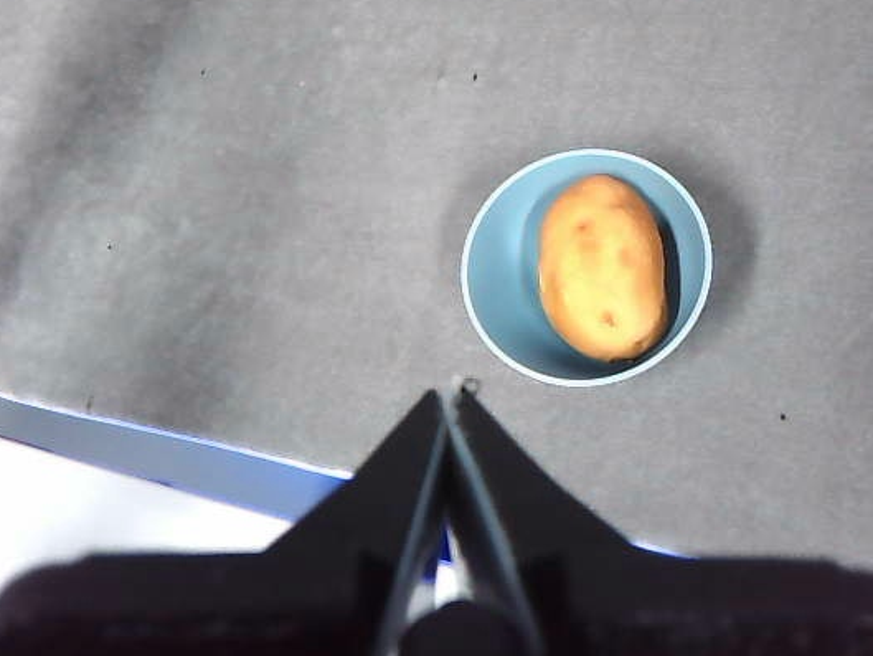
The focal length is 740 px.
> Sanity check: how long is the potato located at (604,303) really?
9.0 cm
